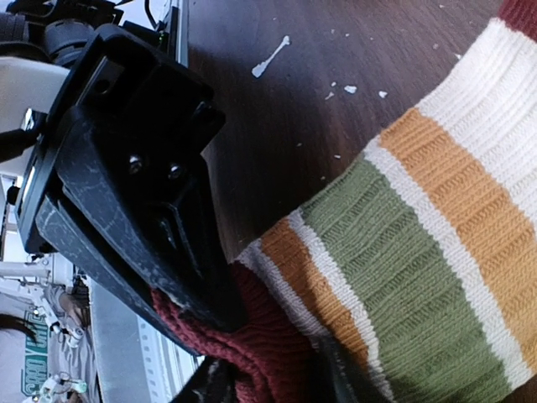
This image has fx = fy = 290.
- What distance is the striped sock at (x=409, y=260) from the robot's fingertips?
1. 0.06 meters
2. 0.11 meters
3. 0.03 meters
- 1. 0.06 meters
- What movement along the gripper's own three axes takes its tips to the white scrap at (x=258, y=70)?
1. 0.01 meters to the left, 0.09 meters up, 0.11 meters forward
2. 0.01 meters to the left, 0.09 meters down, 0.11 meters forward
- 1. 0.01 meters to the left, 0.09 meters up, 0.11 meters forward
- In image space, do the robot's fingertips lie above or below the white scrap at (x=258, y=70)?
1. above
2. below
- 2. below
